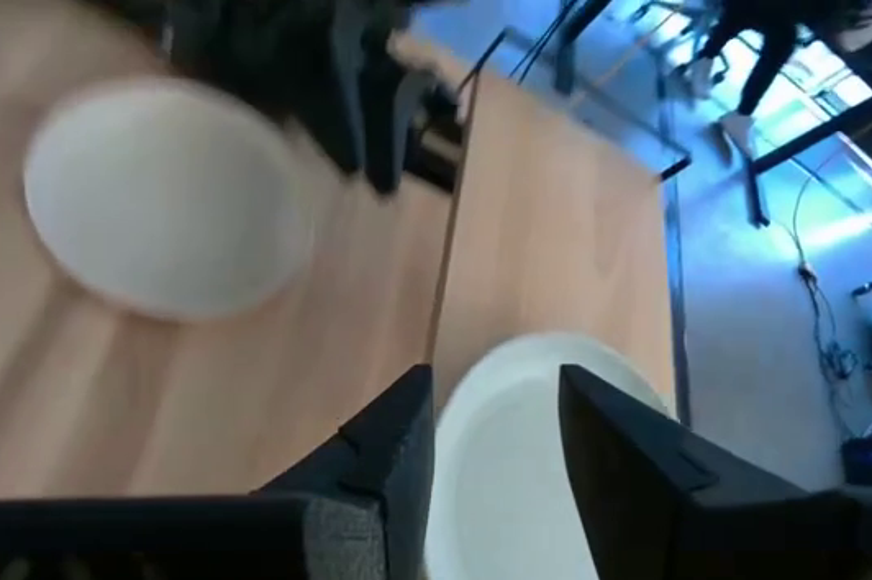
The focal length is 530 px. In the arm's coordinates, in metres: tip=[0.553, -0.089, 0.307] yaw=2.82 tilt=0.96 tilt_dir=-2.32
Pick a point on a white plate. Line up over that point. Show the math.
White plate: pixel (172, 222)
Going straight down, the gripper lands at: (227, 512)
Error right in the picture ≈ -0.078 m
Error up in the picture ≈ 0.191 m
Picture right, in the arm's axes = (cos(yaw), sin(yaw)) = (cos(2.82), sin(2.82)) = (-0.949, 0.316)
Picture up, in the arm's axes = (-sin(yaw), cos(yaw)) = (-0.316, -0.949)
Move = error right × picture right + error up × picture up = -0.078 × (-0.949, 0.316) + 0.191 × (-0.316, -0.949) = (0.014, -0.206) m
New position = tip + move = (0.553, -0.089) + (0.014, -0.206) = (0.567, -0.295) m
Length of the move = √(0.014² + (-0.206)²) = 0.206 m
Already lined up (within 0.02 m)? 0.206 ≥ 0.02, so no
